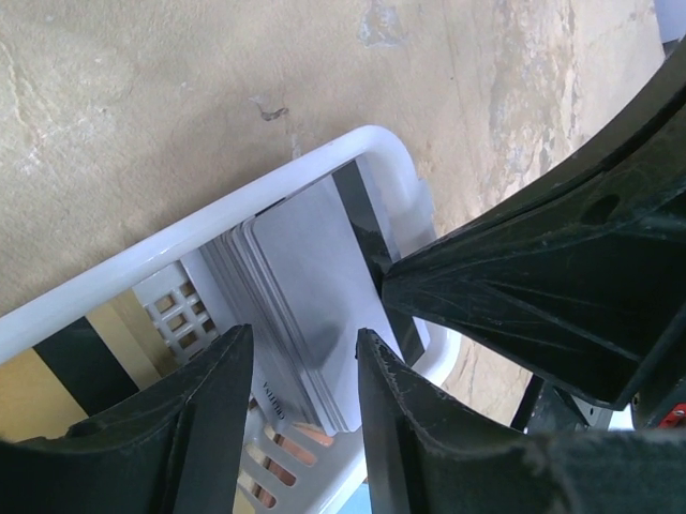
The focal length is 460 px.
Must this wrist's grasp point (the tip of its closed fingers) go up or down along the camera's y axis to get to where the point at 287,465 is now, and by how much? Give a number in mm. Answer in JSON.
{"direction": "down", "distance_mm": 49}

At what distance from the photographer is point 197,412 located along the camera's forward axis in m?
0.081

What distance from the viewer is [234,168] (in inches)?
6.59

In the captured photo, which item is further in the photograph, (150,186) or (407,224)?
(407,224)

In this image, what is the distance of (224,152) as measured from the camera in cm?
16.5

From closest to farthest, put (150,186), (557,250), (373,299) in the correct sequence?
(557,250) < (150,186) < (373,299)

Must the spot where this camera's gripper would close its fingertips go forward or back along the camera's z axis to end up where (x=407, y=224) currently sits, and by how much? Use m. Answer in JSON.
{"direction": "forward", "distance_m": 0.027}

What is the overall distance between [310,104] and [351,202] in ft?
0.180

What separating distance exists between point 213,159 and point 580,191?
116 millimetres

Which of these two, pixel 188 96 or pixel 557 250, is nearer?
pixel 557 250

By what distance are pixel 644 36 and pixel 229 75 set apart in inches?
17.94

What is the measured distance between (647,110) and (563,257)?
40 mm

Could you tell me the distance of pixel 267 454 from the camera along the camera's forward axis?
0.169 meters

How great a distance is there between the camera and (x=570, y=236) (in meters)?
0.113

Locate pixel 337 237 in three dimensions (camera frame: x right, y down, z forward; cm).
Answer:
(-0.2, -0.7, 15.8)

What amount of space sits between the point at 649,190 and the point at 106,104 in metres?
0.146

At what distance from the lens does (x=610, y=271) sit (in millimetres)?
120

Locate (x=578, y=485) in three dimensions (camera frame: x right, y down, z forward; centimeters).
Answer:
(1.6, 1.5, 3.1)

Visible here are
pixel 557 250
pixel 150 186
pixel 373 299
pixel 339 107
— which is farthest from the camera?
pixel 339 107

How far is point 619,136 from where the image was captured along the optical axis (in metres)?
0.119

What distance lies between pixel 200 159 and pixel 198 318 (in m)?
0.055

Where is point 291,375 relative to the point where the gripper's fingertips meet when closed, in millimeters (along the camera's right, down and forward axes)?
(-5, 14, 6)

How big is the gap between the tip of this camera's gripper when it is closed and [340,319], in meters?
0.018

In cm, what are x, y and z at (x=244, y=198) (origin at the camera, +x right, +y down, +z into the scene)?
(-2.7, -1.6, 12.5)

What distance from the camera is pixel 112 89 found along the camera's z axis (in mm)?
139

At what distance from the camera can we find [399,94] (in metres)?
0.225
